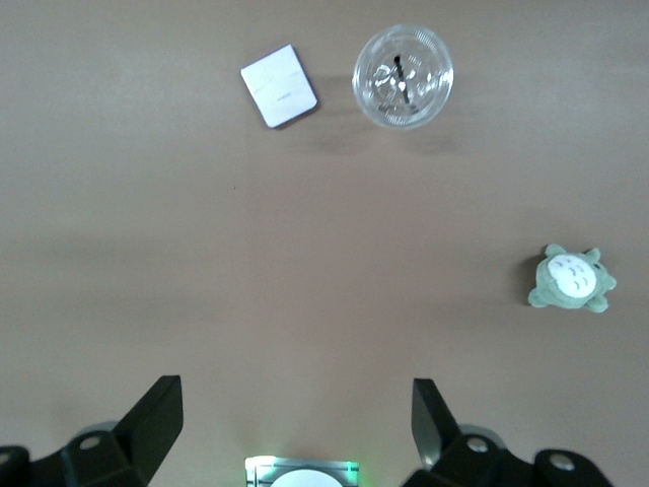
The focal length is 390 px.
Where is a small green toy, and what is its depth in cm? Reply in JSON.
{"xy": [573, 281], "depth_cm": 50.5}
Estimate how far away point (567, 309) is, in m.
0.588
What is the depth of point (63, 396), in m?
0.667
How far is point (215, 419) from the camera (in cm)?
66.3
